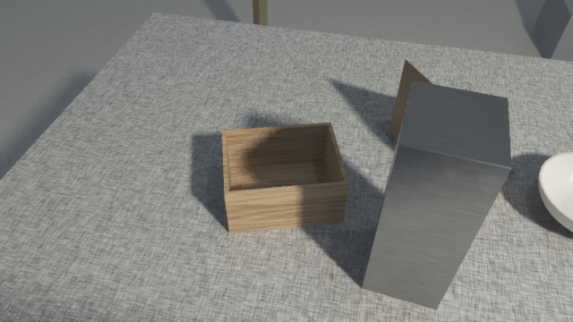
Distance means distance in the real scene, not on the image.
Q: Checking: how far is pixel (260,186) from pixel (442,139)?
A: 31.0 cm.
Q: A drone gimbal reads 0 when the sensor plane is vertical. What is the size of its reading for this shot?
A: 45 deg.
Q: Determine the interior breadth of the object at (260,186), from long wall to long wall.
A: 10.3 cm.
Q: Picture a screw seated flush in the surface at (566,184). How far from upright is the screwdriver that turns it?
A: 35 deg.
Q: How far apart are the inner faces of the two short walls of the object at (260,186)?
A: 13.7 cm.
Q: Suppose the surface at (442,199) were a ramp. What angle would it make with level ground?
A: 90 deg.
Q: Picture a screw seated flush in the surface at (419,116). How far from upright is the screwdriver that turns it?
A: 0 deg.
